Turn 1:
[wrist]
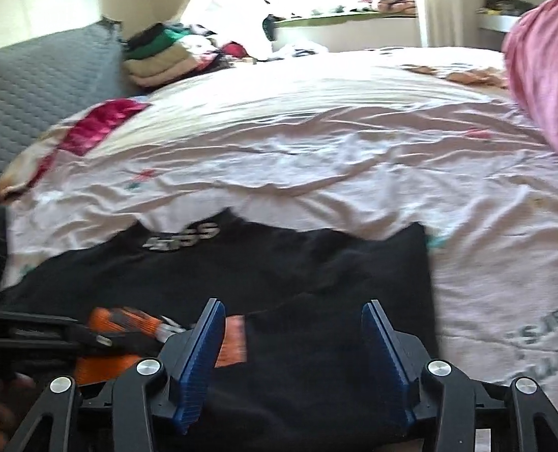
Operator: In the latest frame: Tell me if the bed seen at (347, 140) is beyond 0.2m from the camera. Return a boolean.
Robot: true
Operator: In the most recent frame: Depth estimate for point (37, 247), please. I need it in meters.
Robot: 0.432
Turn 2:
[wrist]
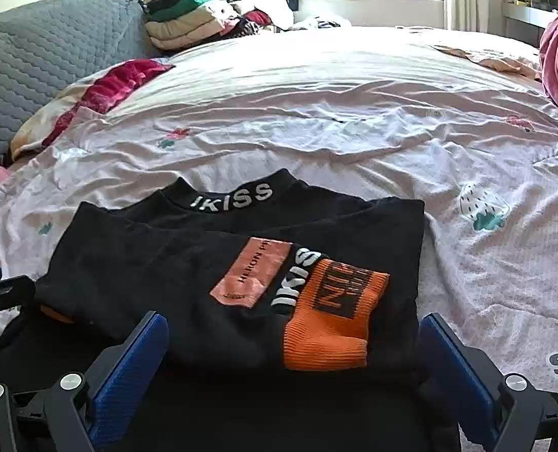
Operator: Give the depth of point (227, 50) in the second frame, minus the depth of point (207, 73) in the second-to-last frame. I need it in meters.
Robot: -0.486
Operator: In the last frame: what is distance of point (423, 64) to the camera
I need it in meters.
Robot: 0.682
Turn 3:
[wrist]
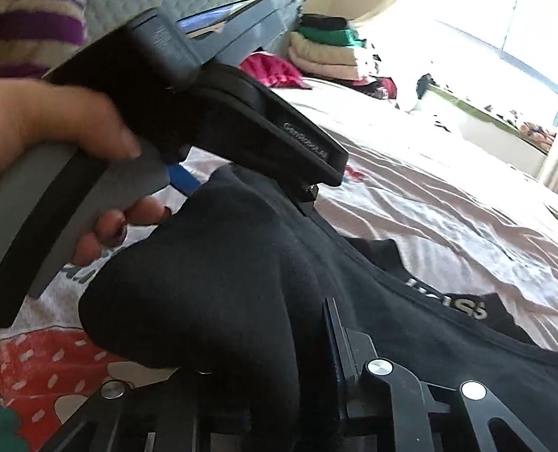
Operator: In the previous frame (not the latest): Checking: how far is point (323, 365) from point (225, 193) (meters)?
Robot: 0.253
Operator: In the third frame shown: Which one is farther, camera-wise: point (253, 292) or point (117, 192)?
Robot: point (117, 192)
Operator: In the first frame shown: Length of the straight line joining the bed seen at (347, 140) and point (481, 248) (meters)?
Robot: 0.295
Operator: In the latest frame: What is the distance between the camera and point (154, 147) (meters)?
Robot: 0.138
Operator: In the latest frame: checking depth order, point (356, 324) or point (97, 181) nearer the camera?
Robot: point (97, 181)
